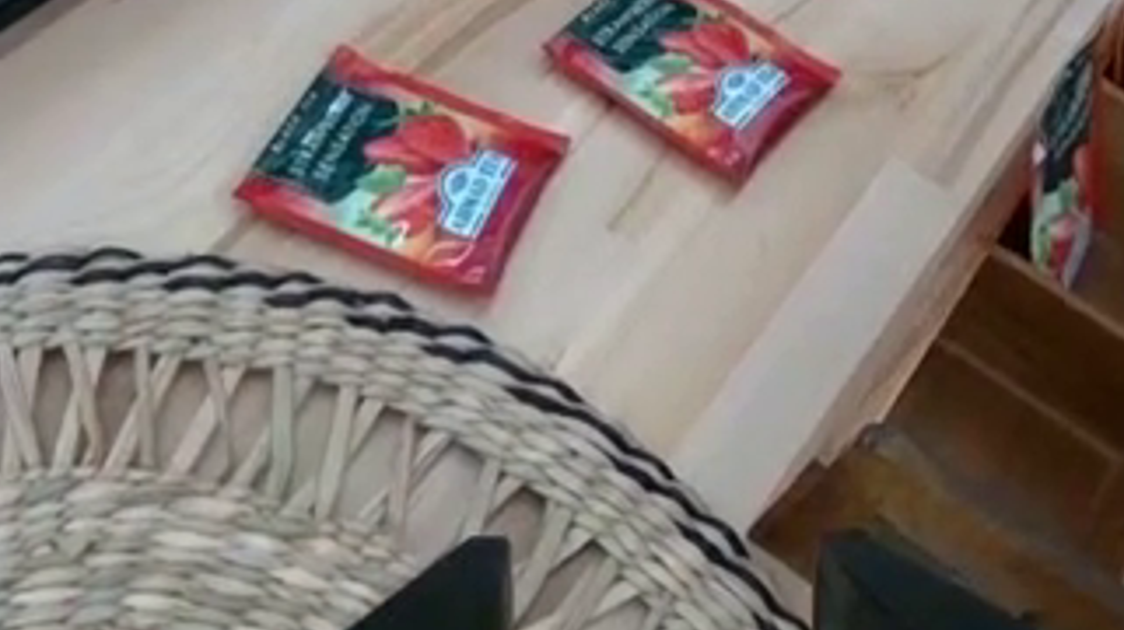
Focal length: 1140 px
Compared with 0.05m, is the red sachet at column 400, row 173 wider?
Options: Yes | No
Yes

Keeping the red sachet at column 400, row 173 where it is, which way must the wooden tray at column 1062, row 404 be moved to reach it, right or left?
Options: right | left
left

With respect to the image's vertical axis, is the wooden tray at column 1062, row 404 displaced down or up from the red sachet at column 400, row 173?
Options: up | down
down

